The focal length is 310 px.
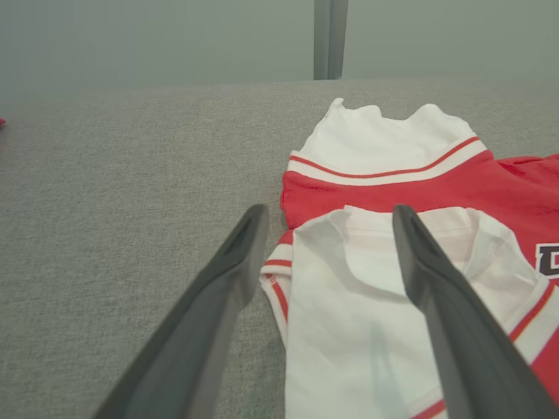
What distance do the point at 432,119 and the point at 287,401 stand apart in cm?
21.9

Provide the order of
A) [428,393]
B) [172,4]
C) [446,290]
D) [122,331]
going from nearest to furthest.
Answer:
1. [446,290]
2. [428,393]
3. [122,331]
4. [172,4]

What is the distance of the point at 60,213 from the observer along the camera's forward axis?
210 millimetres

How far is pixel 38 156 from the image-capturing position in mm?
257

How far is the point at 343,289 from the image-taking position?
15.1 cm

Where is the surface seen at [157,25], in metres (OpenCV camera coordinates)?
(-0.221, -0.335, 0.576)

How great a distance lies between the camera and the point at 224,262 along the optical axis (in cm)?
8.5

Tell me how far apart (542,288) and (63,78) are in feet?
2.540

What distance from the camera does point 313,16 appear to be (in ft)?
1.958

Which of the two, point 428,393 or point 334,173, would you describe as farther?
point 334,173

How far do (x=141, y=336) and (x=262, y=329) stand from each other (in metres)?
0.056

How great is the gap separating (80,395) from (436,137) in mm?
258

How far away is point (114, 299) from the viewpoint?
0.551 feet

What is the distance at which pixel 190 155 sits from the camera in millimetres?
248

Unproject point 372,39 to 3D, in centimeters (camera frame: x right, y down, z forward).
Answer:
(20.2, -37.3, 64.7)

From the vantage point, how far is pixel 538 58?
67.6 cm

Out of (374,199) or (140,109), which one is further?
(140,109)
